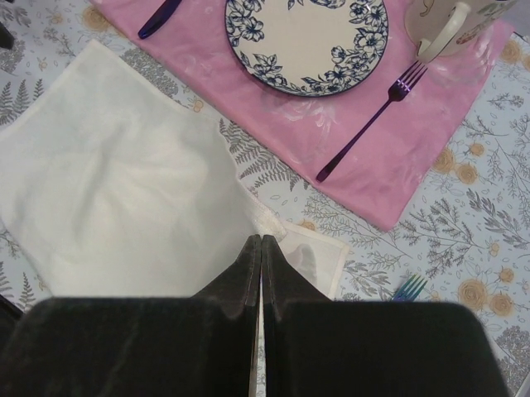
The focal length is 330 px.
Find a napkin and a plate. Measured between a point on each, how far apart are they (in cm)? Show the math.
Napkin: pixel (126, 203), depth ≈ 39.6 cm
Plate: pixel (306, 47), depth ≈ 43.3 cm
Gap across the image ≈ 30.7 cm
Depth gap = 43.3 − 39.6 = 3.7 cm
Straight-line distance = √(gap across the image² + depth gap²) = √(30.7² + 3.7²) = 30.9 cm
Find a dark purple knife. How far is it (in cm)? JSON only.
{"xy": [164, 16], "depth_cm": 42.7}
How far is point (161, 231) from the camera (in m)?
0.392
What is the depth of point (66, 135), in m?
0.402
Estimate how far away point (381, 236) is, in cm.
41.7
